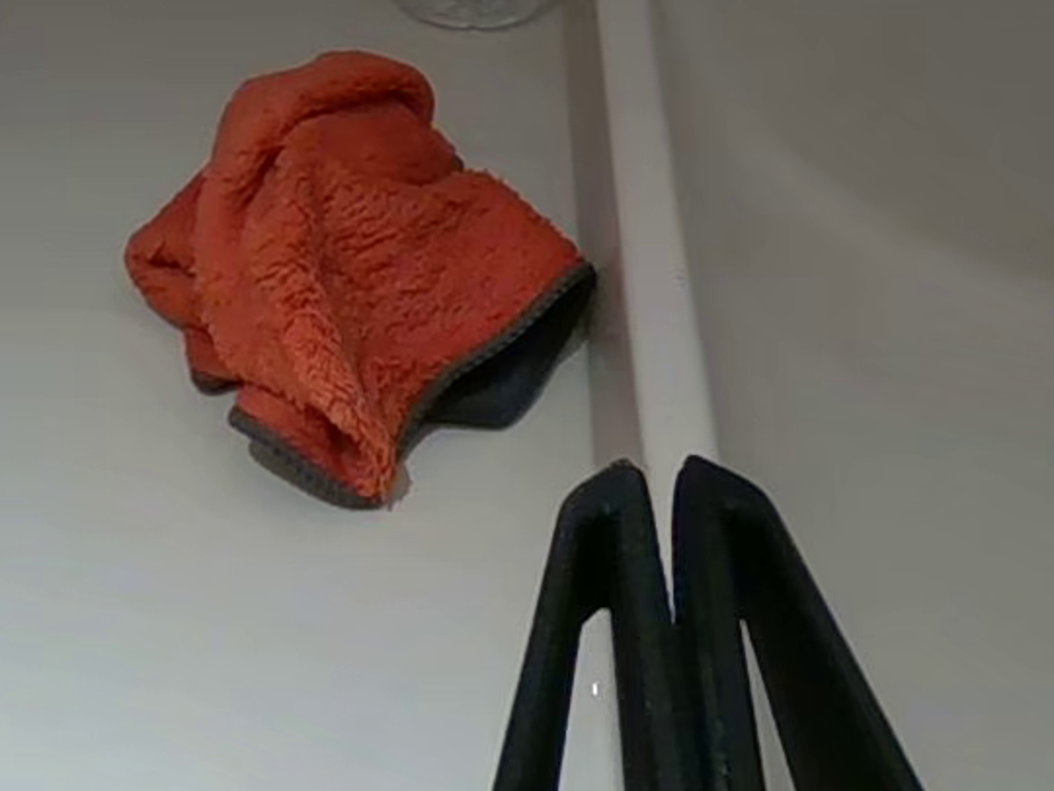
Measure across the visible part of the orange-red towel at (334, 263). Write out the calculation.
True size ≈ 10.2 cm
Opposite edges: (215, 130), (484, 429)
Apparent size = √((484 − 215)² + (429 − 130)²) = 402 px
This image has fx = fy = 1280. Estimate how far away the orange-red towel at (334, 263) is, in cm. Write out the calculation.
Distance = focal length × true size ÷ apparent size = 1280 × 10.2 ÷ 402 = 32.5 cm
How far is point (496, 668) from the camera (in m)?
0.30
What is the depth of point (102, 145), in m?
0.43
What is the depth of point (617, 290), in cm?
31.0
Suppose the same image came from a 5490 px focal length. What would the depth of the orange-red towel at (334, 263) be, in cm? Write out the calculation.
Distance = focal length × true size ÷ apparent size = 5490 × 10.2 ÷ 402 = 139.3 cm
